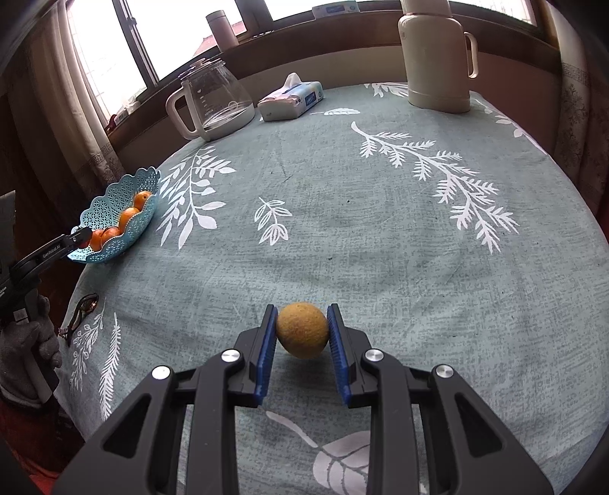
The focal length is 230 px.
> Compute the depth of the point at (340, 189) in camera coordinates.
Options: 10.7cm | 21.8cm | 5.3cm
21.8cm
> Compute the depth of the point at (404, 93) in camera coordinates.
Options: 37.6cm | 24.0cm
37.6cm
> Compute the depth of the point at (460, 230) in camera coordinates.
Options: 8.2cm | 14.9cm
14.9cm
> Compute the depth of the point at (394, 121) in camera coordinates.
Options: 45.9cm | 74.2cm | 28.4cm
28.4cm
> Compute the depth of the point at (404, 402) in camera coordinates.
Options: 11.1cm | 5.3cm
5.3cm
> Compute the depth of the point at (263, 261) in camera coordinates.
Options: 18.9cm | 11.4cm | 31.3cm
18.9cm
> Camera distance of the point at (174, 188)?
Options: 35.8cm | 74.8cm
35.8cm
